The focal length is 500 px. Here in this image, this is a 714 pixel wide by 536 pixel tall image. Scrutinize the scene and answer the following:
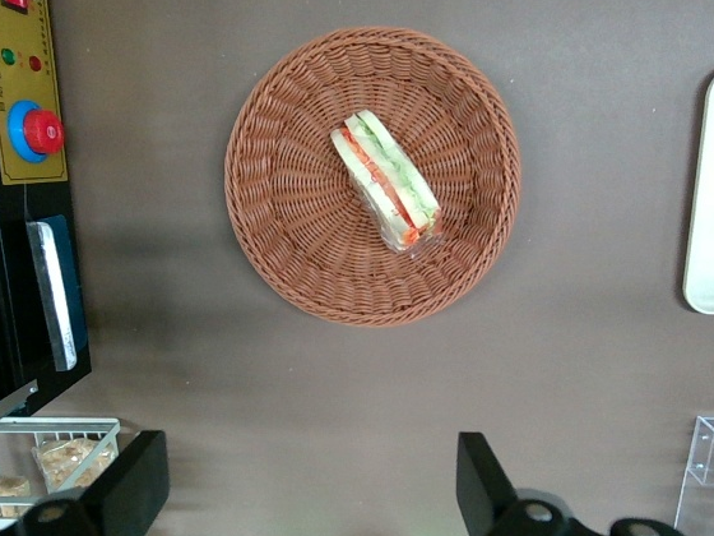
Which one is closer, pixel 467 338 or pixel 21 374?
pixel 21 374

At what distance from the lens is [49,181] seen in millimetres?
510

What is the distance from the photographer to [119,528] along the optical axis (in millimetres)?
116

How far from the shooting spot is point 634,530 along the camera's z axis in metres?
0.096

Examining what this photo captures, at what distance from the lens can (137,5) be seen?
0.514 metres

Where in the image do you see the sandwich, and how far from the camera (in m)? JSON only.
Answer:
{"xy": [386, 181], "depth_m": 0.453}

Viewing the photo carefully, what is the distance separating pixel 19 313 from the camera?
46.8 centimetres

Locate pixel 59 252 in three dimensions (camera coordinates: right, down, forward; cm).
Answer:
(-30.3, -1.6, 49.9)

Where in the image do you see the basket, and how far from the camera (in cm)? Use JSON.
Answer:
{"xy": [287, 243], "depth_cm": 55.3}

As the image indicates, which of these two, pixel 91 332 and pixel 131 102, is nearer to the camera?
pixel 131 102

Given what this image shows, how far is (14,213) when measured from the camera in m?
0.461

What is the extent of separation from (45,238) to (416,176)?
0.356 m

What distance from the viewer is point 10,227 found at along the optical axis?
45.6 centimetres

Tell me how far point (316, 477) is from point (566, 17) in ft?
1.997

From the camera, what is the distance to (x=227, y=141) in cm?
54.4

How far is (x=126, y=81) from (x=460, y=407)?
0.537 m

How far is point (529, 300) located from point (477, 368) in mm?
102

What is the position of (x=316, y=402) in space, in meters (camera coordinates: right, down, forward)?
(-0.051, 0.170, 0.621)

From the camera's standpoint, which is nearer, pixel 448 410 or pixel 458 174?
pixel 458 174
